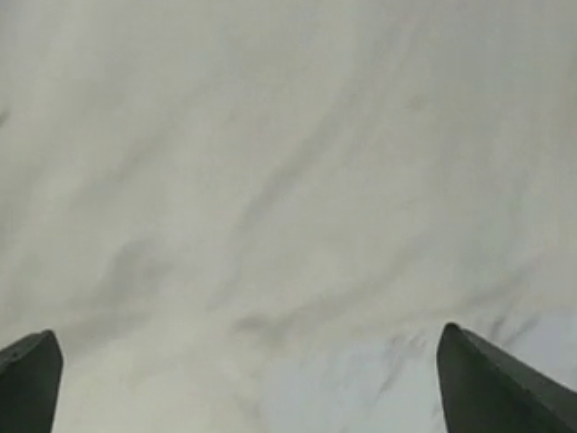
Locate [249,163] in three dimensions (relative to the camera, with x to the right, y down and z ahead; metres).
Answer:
(-0.023, -0.031, 0.416)

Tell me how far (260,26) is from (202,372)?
0.204m

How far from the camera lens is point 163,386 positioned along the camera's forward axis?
0.381 meters

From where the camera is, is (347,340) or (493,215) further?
(493,215)

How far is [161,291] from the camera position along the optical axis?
0.380m

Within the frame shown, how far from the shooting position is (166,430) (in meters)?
0.382

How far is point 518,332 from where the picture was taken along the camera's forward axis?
596 millimetres

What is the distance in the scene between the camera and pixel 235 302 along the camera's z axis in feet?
1.351

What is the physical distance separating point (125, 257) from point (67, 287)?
0.114 feet

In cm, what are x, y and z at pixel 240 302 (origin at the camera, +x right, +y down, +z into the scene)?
(-2.9, 5.1, 41.4)

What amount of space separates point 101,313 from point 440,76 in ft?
1.007

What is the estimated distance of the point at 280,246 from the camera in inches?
17.02

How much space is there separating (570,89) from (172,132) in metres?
0.410

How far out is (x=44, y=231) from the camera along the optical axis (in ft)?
1.110

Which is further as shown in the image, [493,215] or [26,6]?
[493,215]

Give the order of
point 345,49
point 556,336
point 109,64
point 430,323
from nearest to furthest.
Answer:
1. point 109,64
2. point 345,49
3. point 430,323
4. point 556,336

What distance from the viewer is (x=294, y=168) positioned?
43.9cm

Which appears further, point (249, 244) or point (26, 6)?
point (249, 244)

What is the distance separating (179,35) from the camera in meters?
0.386

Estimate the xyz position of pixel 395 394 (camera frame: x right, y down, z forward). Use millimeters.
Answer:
(75, 126, 500)

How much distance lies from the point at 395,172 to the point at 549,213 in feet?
0.646

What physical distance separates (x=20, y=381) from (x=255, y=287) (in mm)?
301

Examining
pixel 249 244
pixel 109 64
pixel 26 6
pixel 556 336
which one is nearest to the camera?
pixel 26 6
